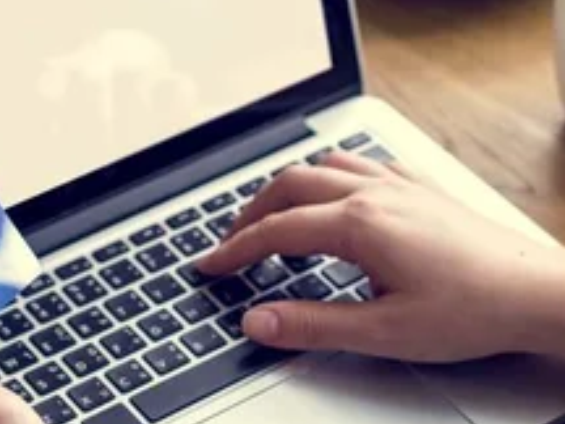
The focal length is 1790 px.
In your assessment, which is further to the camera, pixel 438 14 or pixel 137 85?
pixel 438 14

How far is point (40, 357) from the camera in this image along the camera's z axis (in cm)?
89

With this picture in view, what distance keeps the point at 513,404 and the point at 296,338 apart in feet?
0.37

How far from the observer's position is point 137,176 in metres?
0.98

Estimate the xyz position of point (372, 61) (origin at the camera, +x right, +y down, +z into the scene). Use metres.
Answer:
(0.06, -0.09, 1.13)

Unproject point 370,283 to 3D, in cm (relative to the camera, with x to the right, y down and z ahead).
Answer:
(5, 4, 94)

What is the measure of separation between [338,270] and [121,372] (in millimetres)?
137

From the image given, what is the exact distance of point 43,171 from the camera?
948 millimetres

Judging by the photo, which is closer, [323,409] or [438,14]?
[323,409]

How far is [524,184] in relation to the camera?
104cm

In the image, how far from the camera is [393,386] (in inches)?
35.2

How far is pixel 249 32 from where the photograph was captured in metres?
1.01

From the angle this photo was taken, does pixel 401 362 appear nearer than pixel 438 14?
Yes

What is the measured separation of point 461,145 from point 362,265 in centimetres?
18

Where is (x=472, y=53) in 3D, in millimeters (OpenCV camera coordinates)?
(121, -101, 1143)

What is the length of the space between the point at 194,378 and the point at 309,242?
0.32ft

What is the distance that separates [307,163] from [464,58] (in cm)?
17

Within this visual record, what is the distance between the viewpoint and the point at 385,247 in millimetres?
913

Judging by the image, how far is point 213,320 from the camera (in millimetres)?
921

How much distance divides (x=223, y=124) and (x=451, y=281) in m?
0.18

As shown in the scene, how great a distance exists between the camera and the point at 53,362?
890 millimetres
